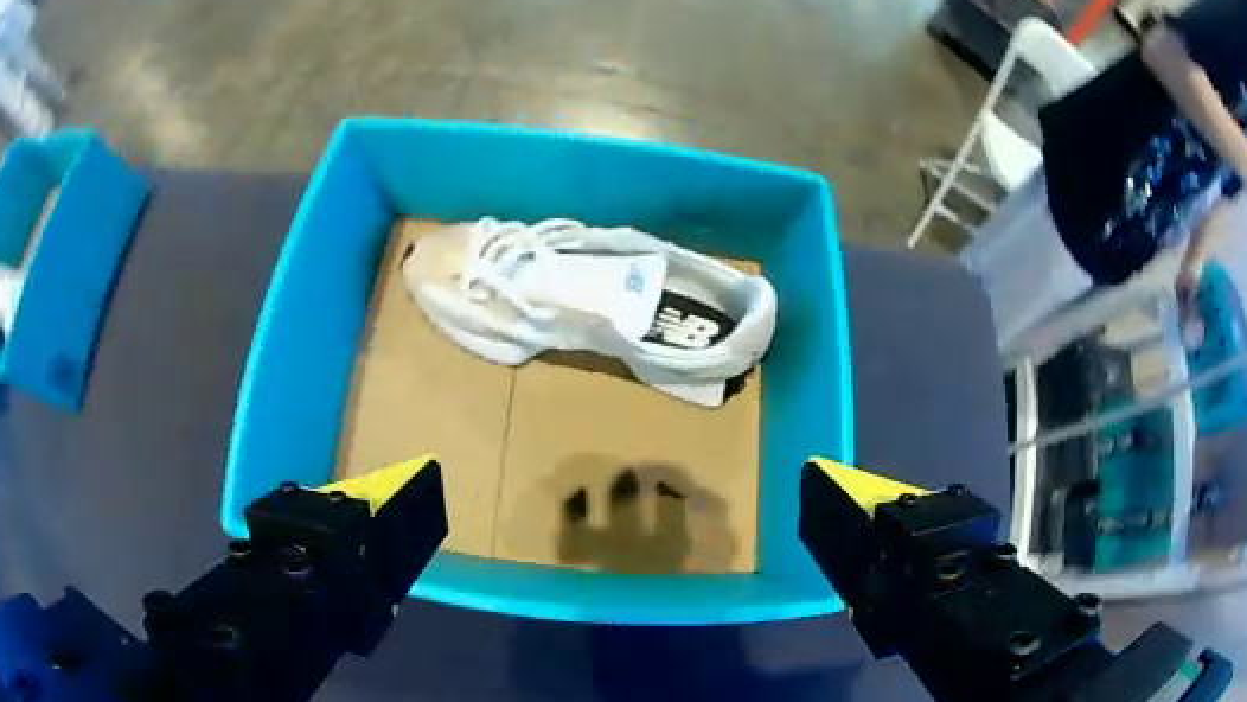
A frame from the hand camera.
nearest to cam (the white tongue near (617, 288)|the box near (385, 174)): the white tongue
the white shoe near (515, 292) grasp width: 87 millimeters
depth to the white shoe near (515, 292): 328 millimeters
